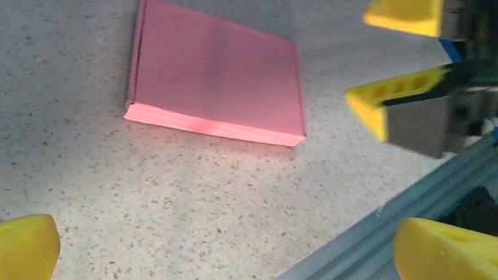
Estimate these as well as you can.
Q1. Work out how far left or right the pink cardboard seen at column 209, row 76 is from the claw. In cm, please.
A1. Close to 1.7 centimeters left.

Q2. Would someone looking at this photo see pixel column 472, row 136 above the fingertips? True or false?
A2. True.

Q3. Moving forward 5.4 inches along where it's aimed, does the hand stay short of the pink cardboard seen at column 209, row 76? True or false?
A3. True.

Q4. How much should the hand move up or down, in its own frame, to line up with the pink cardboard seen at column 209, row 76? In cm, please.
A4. Go 5.5 centimeters down.

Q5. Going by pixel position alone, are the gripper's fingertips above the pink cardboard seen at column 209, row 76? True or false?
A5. False.

